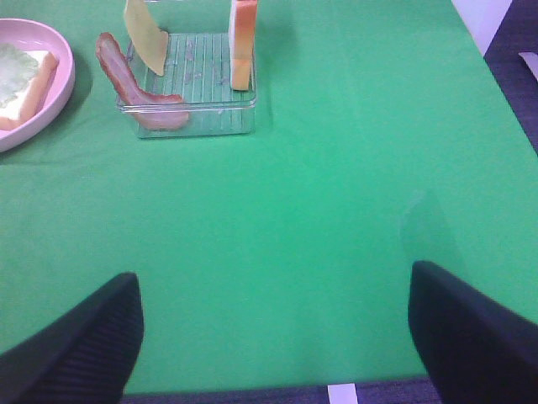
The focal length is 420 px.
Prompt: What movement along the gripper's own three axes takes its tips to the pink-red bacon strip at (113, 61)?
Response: 13.7 centimetres left, 4.1 centimetres up, 30.7 centimetres forward

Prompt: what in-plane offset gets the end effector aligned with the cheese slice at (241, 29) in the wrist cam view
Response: 1.9 centimetres left, 6.8 centimetres up

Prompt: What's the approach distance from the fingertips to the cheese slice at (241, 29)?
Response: 32.9 centimetres

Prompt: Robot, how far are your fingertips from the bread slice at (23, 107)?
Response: 41.5 centimetres

